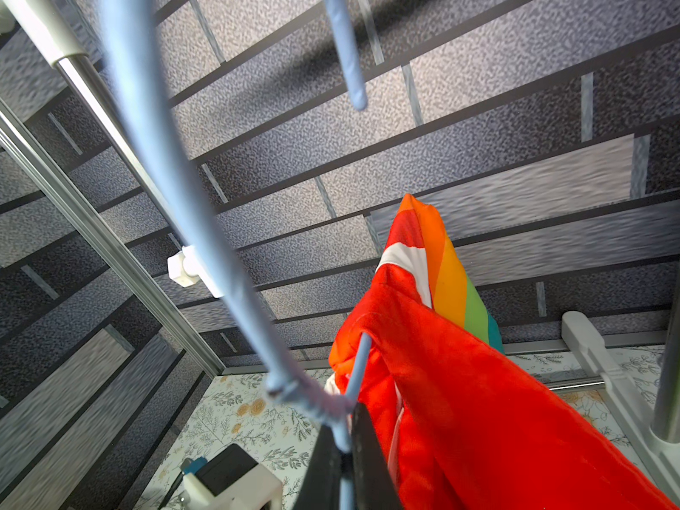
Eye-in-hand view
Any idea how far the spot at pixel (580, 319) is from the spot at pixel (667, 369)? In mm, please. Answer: 206 millimeters
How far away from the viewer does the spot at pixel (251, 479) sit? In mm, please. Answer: 167 millimeters
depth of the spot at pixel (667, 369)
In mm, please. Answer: 259 millimeters
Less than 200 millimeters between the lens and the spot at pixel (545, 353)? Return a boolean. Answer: False
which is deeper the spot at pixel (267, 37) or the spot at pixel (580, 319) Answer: The spot at pixel (580, 319)
